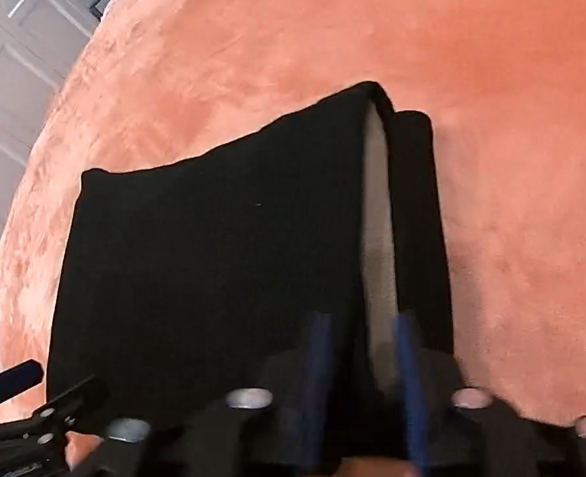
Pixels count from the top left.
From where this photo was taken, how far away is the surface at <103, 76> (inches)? 26.8 in
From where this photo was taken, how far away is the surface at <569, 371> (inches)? 5.3 in
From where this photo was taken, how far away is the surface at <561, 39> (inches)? 7.6 in
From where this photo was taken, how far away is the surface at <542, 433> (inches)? 2.6 in
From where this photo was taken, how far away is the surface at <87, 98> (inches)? 26.6 in
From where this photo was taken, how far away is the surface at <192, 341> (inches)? 8.1 in
